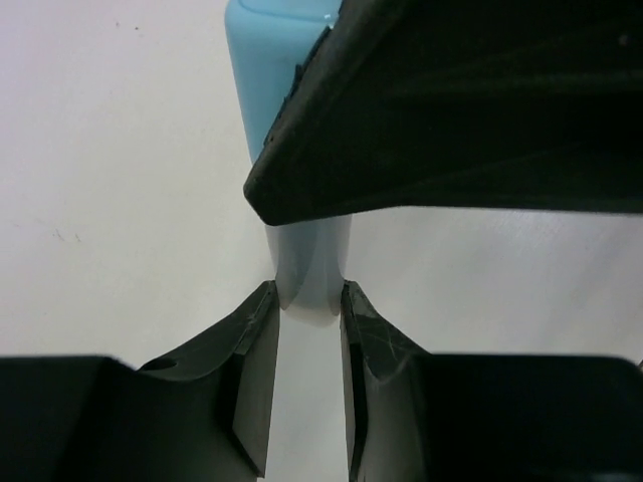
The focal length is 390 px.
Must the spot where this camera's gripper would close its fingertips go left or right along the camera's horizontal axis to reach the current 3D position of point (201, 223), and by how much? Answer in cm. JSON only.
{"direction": "left", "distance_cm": 9.6}

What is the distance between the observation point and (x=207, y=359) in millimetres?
75

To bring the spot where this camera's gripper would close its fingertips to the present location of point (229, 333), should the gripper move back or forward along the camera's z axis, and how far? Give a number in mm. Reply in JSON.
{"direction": "back", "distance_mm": 57}

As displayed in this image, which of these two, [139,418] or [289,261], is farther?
[289,261]

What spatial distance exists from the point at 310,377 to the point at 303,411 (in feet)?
0.11

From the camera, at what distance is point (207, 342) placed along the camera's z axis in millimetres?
87

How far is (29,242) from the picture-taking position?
1.099ft

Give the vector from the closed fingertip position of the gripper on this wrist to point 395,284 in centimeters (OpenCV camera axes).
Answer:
(6.5, 1.5, 17.5)

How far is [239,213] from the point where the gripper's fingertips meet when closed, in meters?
0.19

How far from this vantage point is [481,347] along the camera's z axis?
32.9 cm

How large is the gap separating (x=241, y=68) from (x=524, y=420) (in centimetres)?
6.5

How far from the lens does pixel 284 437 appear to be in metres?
0.35

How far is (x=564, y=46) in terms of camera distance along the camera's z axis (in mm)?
50

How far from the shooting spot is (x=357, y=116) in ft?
0.21

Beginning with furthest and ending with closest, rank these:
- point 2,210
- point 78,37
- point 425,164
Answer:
point 2,210 > point 78,37 > point 425,164

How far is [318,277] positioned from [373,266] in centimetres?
19.4

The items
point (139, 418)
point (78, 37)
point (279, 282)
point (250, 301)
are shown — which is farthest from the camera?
point (78, 37)

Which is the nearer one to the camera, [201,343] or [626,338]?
[201,343]

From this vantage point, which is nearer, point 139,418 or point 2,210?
point 139,418

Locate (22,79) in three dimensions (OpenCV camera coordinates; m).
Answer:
(-0.245, -0.135, 0.315)

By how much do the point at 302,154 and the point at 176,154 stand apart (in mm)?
279

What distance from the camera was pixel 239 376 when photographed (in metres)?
0.08

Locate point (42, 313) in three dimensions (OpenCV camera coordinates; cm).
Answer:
(-25.0, 6.0, 34.4)

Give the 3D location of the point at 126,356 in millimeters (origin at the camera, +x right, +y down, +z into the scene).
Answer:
(-176, 98, 346)

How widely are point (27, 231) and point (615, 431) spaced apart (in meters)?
0.41

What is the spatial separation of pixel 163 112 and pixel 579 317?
379 millimetres

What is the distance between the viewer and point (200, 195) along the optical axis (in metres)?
0.32
